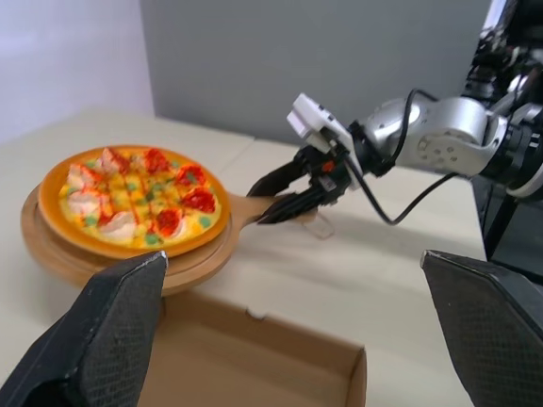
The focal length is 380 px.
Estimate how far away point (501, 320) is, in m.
0.069
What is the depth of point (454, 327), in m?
0.086
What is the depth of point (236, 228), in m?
0.364
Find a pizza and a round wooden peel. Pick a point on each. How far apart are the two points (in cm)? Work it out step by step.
Pizza: at (139, 198), depth ≈ 33.1 cm
Round wooden peel: at (58, 256), depth ≈ 28.7 cm
Gap across the image ≈ 6.8 cm
Depth gap = 33.1 − 28.7 = 4.4 cm
Total distance = √(gap across the image² + depth gap²) = √(6.8² + 4.4²) = 8.1 cm
